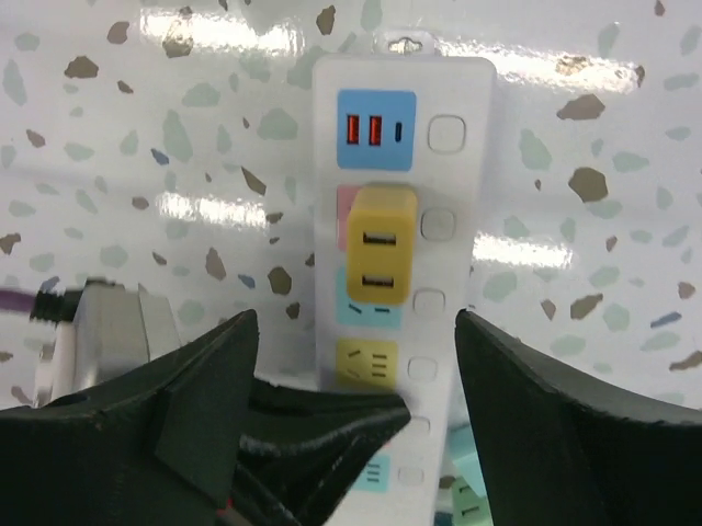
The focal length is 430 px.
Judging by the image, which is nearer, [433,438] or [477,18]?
[477,18]

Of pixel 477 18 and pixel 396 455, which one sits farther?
pixel 396 455

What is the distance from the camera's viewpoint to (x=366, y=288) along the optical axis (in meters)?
0.17

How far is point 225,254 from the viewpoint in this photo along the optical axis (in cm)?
25.7

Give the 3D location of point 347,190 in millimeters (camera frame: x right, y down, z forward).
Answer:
(-6, -37, 203)

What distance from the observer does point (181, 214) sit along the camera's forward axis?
0.25 meters

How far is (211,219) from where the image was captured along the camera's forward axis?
0.25 metres

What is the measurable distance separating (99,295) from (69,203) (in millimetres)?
168

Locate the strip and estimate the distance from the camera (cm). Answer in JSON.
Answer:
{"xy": [453, 182], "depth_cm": 19.6}

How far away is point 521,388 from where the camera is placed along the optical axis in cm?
8.8

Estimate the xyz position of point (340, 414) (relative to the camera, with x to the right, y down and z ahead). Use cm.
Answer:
(-0.9, 7.0, 20.9)

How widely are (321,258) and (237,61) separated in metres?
0.11

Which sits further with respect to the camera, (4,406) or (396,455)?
(4,406)

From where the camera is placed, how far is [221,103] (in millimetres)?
222

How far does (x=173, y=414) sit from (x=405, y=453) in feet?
0.69

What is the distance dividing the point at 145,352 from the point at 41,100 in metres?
0.20

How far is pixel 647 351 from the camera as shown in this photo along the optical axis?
25.3cm

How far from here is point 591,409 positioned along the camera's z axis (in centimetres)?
6.6
